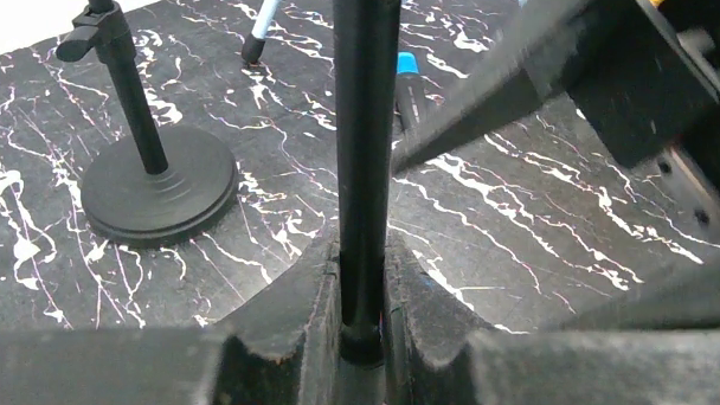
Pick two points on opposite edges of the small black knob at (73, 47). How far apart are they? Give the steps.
Physical size ≈ 2.4 cm
Edge pixels: (62, 59), (94, 27)
Size in pixels = sqrt((94 - 62)^2 + (59 - 27)^2) = 45 px
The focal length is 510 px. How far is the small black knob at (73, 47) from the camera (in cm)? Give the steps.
Distance from the camera = focal length * physical size / size in pixels = 510 * 2.4 / 45 = 27.2 cm
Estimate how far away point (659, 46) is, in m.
0.151
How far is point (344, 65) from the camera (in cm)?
8.0
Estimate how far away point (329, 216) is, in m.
0.377
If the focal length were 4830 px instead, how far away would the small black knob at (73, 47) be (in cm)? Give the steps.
Distance from the camera = focal length * physical size / size in pixels = 4830 * 2.4 / 45 = 257.6 cm
